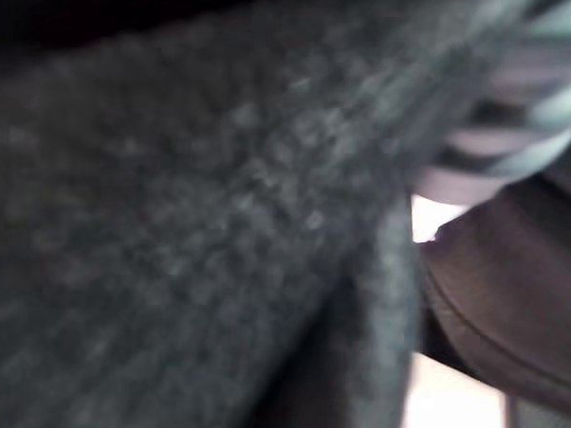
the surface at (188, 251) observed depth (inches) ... 3.0
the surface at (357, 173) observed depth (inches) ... 3.3
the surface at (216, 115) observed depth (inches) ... 3.2
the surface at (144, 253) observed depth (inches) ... 2.9
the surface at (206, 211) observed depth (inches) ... 3.1
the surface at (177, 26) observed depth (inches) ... 3.2
